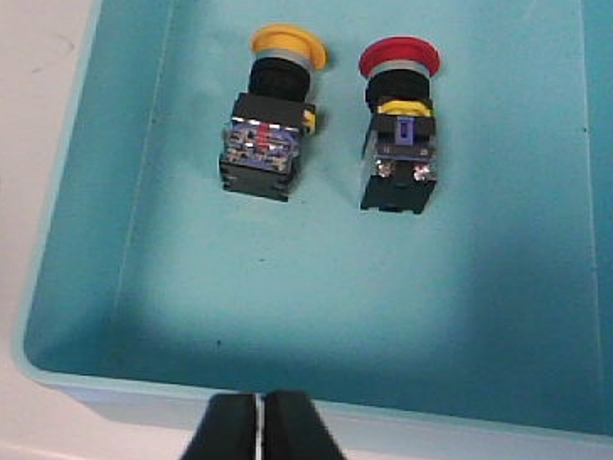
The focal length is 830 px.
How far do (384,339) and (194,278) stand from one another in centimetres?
8.9

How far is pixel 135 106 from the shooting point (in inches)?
14.77

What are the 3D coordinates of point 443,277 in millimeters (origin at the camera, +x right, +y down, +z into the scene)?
(62, 22, 381)

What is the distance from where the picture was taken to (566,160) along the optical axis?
16.18 inches

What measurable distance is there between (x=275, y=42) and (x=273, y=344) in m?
0.141

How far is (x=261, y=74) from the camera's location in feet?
1.262

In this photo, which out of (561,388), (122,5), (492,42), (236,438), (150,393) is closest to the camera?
(236,438)

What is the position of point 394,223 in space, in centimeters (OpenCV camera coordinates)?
(4.1, -0.3, 39.1)

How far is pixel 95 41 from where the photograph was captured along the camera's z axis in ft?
1.005

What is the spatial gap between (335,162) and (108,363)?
0.470 ft

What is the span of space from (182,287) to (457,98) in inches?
6.60

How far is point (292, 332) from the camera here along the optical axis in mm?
365

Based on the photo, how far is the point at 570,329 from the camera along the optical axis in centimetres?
37.5

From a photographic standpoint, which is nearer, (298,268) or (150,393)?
(150,393)

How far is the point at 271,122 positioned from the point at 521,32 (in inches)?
6.00

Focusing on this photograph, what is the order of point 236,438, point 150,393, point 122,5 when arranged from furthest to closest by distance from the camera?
point 122,5
point 150,393
point 236,438

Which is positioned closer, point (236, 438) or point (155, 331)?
point (236, 438)

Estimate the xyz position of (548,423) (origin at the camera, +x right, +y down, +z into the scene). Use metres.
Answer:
(0.102, 0.082, 0.358)

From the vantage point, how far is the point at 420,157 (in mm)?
365

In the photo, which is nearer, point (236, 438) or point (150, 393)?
point (236, 438)

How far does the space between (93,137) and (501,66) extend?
0.720 feet

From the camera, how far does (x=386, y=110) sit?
0.372 m

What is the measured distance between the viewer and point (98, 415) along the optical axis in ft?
1.120
